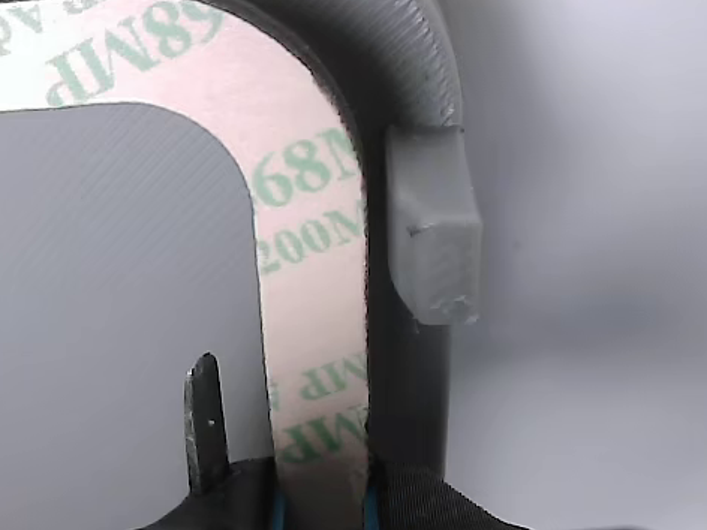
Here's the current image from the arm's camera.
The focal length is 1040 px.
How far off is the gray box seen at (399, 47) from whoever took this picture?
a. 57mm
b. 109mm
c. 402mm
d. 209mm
b. 109mm
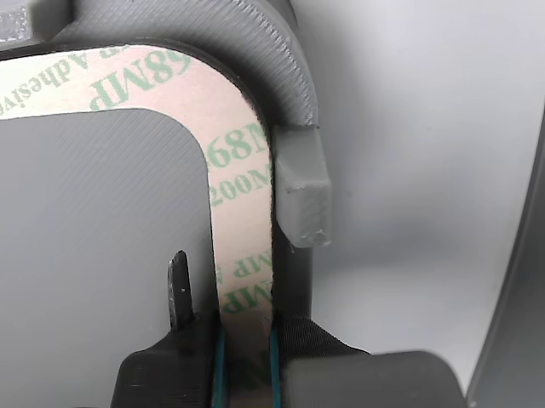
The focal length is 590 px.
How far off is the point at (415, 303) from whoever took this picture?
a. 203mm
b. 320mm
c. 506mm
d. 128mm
a. 203mm
